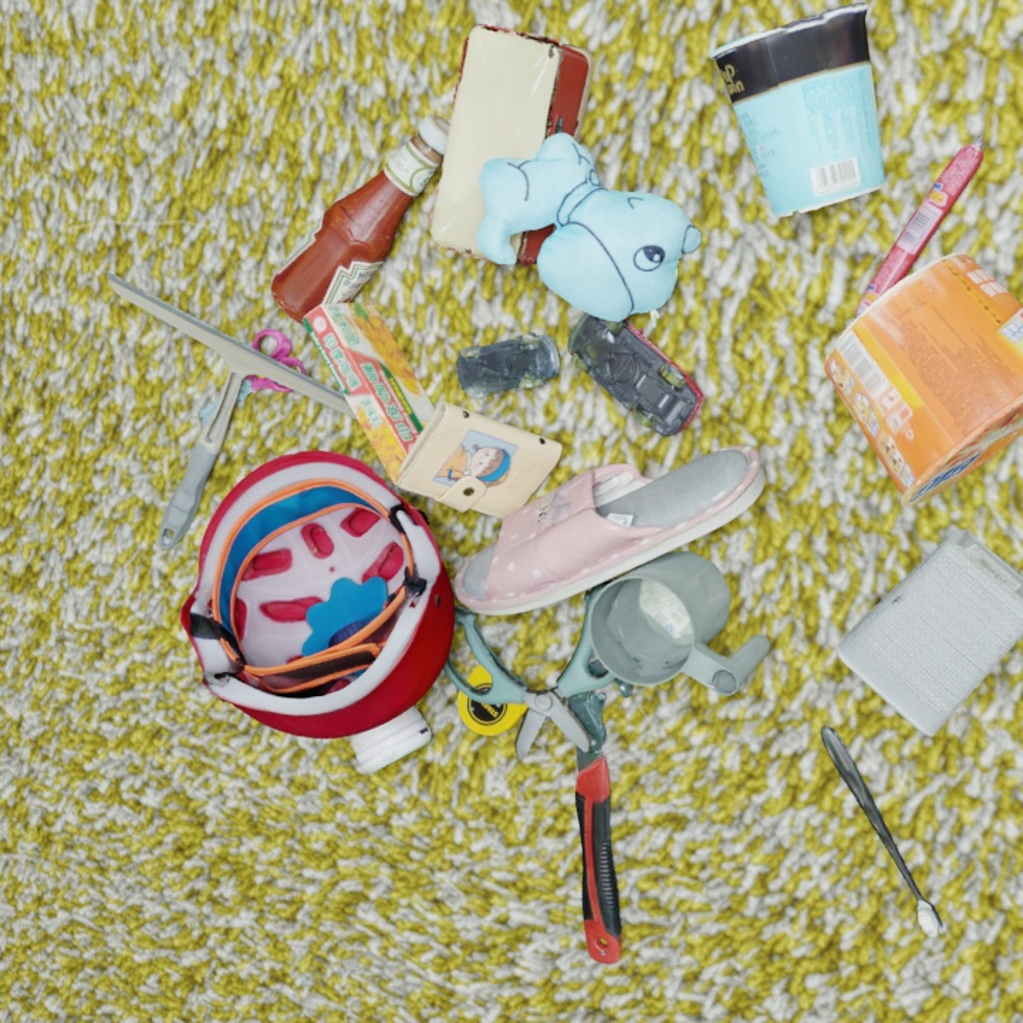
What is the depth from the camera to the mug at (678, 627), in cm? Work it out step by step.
Opposite edges: (592, 640), (769, 640)
Actual size across the line of sight ≈ 13.5 cm
Apparent size = 769 - 592 = 177 px
Focal length ≈ 1300 px
Depth = focal length · actual size / apparent size = 1300 · 13.5 / 177 = 99.2 cm
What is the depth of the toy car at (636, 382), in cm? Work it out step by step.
Opposite edges: (578, 322), (690, 422)
Actual size across the line of sight ≈ 11.4 cm
Apparent size = √((690 - 578)² + (422 - 322)²) = 150 px
Depth = focal length · actual size / apparent size = 1300 · 11.4 / 150 = 98.8 cm
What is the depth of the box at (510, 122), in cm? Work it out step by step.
Opposite edges: (526, 33), (478, 256)
Actual size across the line of sight ≈ 17.4 cm
Apparent size = √((526 - 478)² + (256 - 33)²) = 228 px
Depth = focal length · actual size / apparent size = 1300 · 17.4 / 228 = 99.2 cm
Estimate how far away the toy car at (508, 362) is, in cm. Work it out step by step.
Opposite edges: (458, 378), (559, 353)
Actual size across the line of sight ≈ 8.3 cm
Apparent size = √((559 - 458)² + (378 - 353)²) = 104 px
Depth = focal length · actual size / apparent size = 1300 · 8.3 / 104 = 103.8 cm
